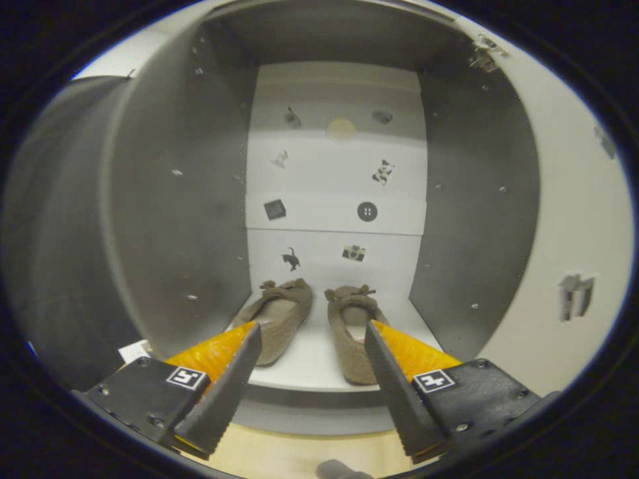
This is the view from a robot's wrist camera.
Of the pair point (x=195, y=319) and point (x=149, y=171), the one farther out is point (x=195, y=319).
The distance separating point (x=297, y=82) and point (x=360, y=251) is roughly 45 centimetres.
With point (x=445, y=188) set to zero depth, point (x=360, y=251) sits at 11 centimetres.
From where the picture was taken, point (x=397, y=127) is about 36 centimetres away.
Going straight from point (x=397, y=127) to point (x=408, y=96) covers 11 centimetres.
